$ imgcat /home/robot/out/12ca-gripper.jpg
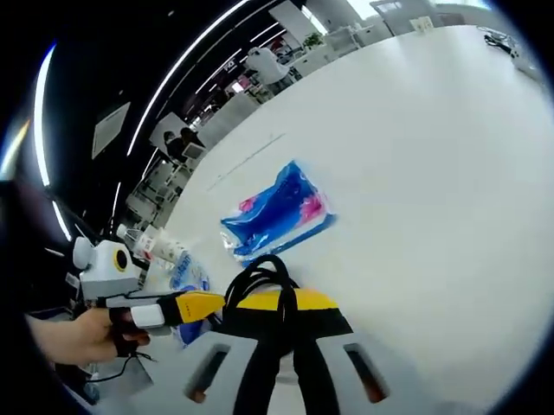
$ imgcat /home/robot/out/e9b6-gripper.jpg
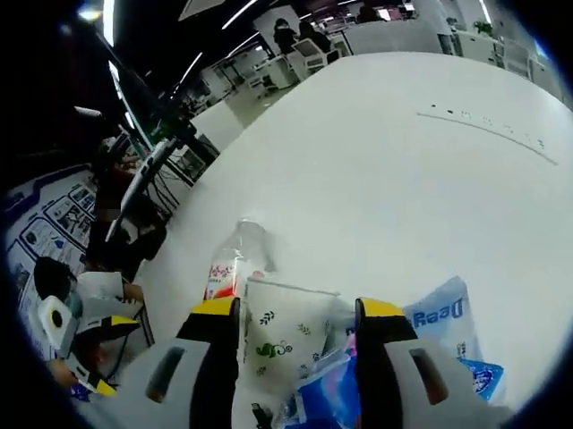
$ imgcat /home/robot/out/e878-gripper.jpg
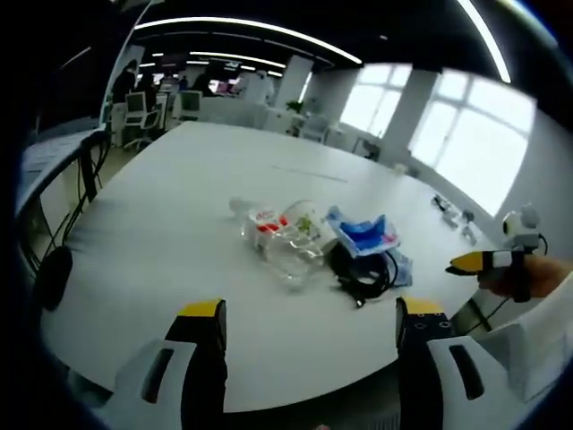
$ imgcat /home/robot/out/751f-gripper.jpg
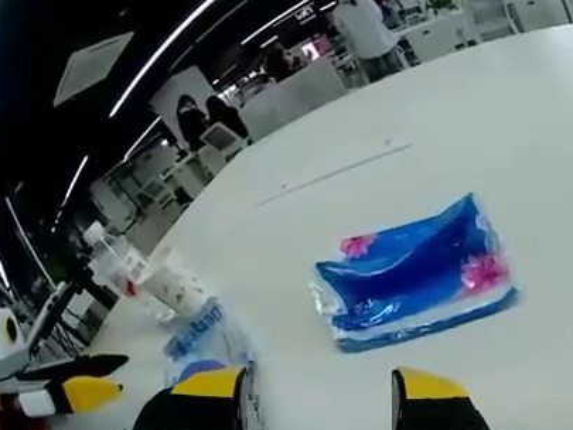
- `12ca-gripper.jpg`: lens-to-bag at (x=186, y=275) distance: 28.4 centimetres
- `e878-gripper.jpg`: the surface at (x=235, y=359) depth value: 14.3 centimetres
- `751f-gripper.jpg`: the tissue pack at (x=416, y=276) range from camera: 19.2 centimetres
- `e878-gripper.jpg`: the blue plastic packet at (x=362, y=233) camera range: 32.2 centimetres
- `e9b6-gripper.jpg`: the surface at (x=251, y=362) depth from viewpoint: 9.5 centimetres
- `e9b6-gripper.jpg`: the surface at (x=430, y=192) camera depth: 15.7 centimetres
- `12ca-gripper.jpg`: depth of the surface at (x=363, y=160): 18.7 centimetres
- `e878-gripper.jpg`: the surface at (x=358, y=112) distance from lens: 374.6 centimetres
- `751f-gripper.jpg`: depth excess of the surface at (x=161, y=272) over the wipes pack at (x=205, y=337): 4.7 centimetres
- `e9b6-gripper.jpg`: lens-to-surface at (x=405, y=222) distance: 15.8 centimetres
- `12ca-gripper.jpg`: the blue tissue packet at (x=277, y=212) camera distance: 21.2 centimetres
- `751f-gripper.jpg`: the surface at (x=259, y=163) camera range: 82.6 centimetres
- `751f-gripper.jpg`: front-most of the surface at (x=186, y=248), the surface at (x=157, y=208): the surface at (x=186, y=248)
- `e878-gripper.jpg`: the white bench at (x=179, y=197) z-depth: 31.0 centimetres
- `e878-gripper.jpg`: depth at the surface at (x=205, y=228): 27.6 centimetres
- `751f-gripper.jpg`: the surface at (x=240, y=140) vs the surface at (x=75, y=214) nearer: the surface at (x=240, y=140)
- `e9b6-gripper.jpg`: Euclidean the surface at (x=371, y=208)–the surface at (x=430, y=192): 7.0 centimetres
